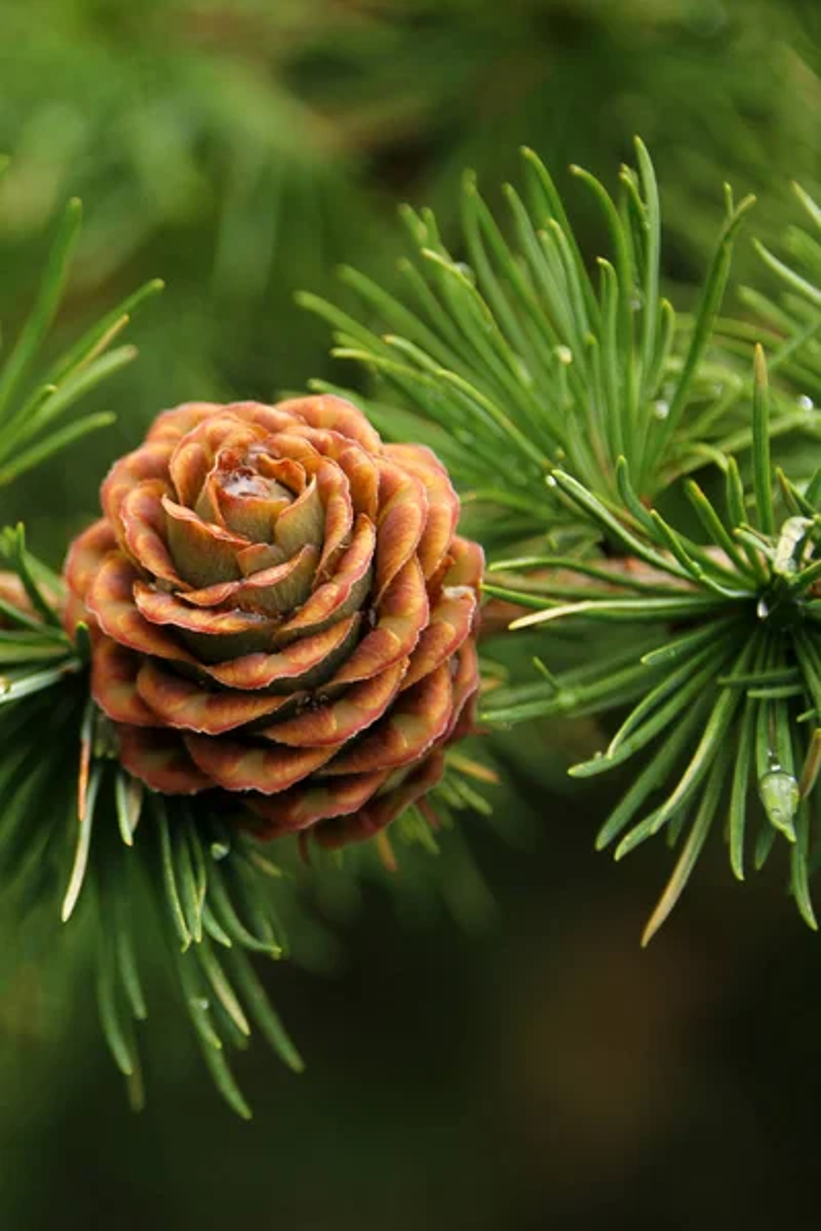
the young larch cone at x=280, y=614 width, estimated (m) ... 0.03
